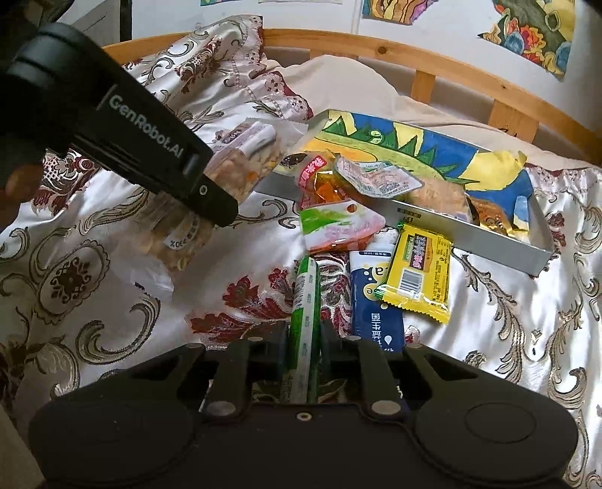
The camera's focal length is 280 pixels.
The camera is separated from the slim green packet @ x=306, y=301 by 6 inches.
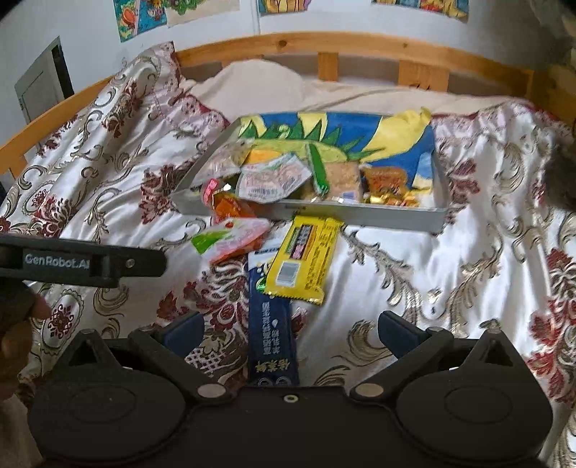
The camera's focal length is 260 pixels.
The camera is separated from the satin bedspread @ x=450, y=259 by 10 inches.
